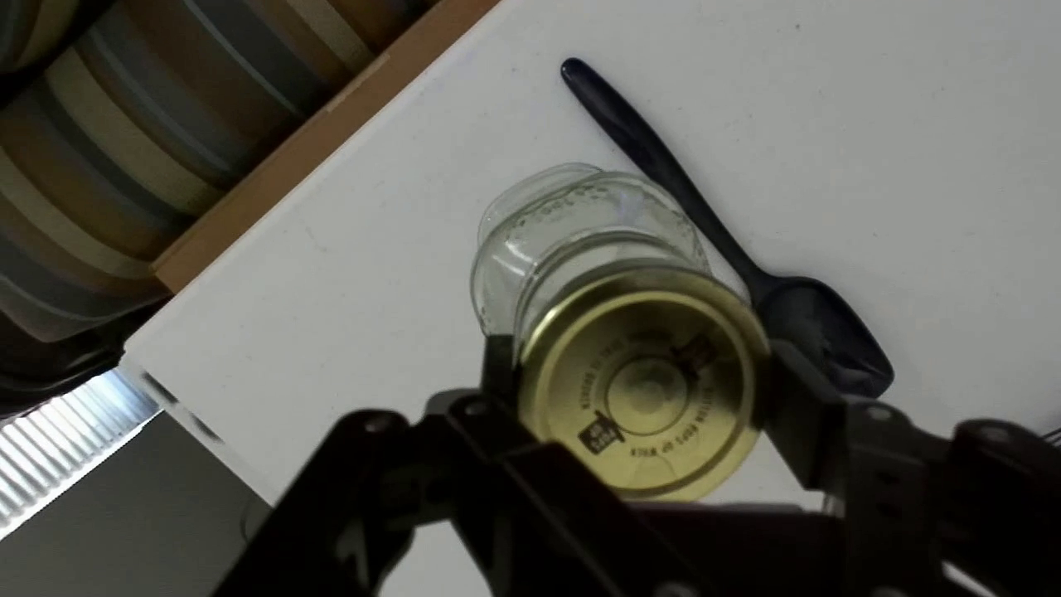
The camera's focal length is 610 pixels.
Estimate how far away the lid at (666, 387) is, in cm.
15.8
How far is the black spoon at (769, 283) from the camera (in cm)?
33.3
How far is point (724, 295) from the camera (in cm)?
15.0
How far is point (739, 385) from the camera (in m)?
0.155
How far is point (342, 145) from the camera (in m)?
0.330
